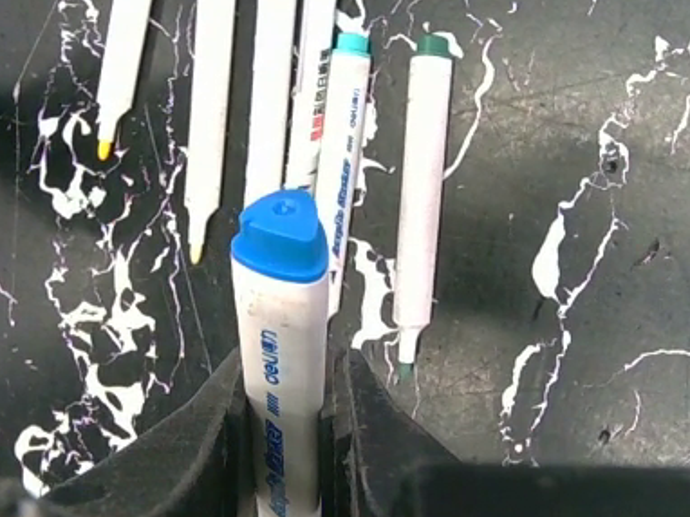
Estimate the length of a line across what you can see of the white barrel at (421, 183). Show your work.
Physical size ≈ 10.7 cm
Edge pixels: (406, 364), (434, 36)
Apparent size = √((434 − 406)² + (364 − 36)²) = 329 px
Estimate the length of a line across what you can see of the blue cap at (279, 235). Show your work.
Physical size ≈ 1.1 cm
Edge pixels: (279, 192), (279, 279)
Apparent size = 279 − 192 = 87 px
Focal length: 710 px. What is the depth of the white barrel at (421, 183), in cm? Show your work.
Depth = focal length × physical size ÷ apparent size = 710 × 10.7 ÷ 329 = 23.1 cm
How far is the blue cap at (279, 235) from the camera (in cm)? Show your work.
Depth = focal length × physical size ÷ apparent size = 710 × 1.1 ÷ 87 = 9.0 cm
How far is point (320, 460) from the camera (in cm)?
12.2
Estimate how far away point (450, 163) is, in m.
0.23
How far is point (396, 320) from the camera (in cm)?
23.9
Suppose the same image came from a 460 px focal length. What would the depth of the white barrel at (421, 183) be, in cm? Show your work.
Depth = focal length × physical size ÷ apparent size = 460 × 10.7 ÷ 329 = 15.0 cm
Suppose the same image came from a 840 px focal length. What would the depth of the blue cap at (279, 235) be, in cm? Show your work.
Depth = focal length × physical size ÷ apparent size = 840 × 1.1 ÷ 87 = 10.6 cm
